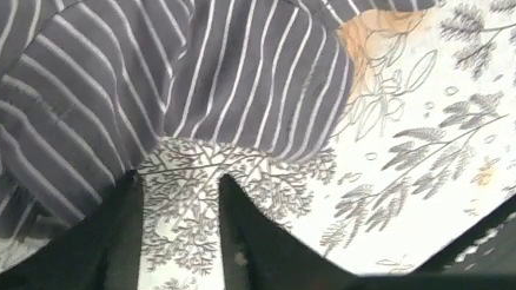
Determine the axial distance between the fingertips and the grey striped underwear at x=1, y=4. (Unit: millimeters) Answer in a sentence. Counting only the direction the gripper points, the grey striped underwear at x=1, y=4 is ahead of the jaw tips by 19 millimeters.
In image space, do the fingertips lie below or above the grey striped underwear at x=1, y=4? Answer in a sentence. In the camera image, the fingertips are below the grey striped underwear at x=1, y=4.
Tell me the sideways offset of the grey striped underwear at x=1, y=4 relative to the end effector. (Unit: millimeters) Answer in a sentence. Laterally, the grey striped underwear at x=1, y=4 lies away from the gripper tips by 44 millimeters to the left.
